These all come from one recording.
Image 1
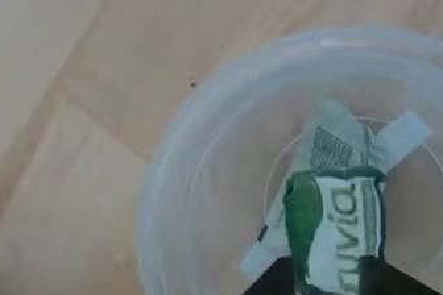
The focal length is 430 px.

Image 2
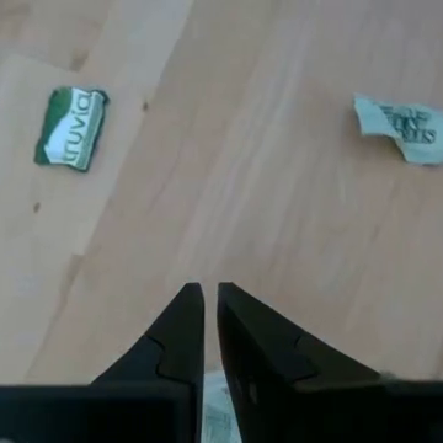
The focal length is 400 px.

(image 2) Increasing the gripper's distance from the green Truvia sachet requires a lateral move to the right.
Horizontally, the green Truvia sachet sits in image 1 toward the right.
